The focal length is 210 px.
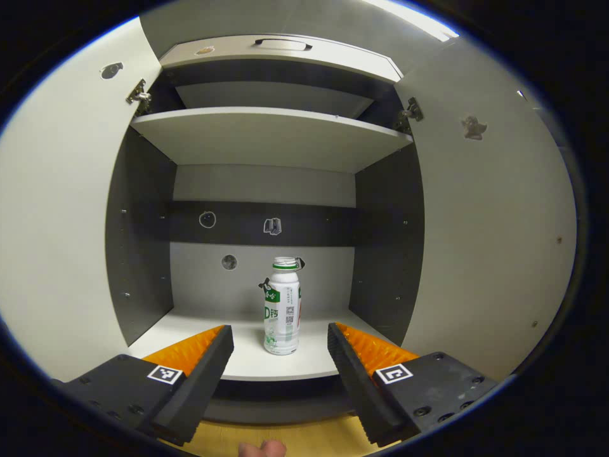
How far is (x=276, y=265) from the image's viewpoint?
316 millimetres

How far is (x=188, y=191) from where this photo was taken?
44.5 centimetres

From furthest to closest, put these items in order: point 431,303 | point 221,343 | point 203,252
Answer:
point 203,252, point 431,303, point 221,343

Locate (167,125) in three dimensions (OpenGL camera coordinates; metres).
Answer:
(-0.224, 0.202, -0.244)

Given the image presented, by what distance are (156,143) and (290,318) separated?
1.504ft

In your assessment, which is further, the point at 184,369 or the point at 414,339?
the point at 414,339

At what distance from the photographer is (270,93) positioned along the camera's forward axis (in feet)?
1.211

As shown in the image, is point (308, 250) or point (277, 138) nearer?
point (277, 138)

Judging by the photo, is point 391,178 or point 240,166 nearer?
point 391,178

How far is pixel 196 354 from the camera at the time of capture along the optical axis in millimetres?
88

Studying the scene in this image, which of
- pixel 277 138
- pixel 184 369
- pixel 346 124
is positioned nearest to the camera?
pixel 184 369

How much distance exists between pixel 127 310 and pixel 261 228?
363 mm

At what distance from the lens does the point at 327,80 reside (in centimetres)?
31.7

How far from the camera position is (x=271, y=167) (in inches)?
19.64

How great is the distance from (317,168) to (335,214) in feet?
0.483

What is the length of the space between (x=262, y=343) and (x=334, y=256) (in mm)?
301

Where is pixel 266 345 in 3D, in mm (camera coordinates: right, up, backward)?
(-64, -245, -311)

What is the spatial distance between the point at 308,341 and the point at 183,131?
0.518 m

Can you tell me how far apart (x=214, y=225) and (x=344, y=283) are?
0.382m

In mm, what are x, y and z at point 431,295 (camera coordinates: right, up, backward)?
(198, -113, -252)

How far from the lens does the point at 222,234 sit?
1.515 ft

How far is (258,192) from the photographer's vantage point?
1.600 feet

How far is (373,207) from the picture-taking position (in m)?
0.456
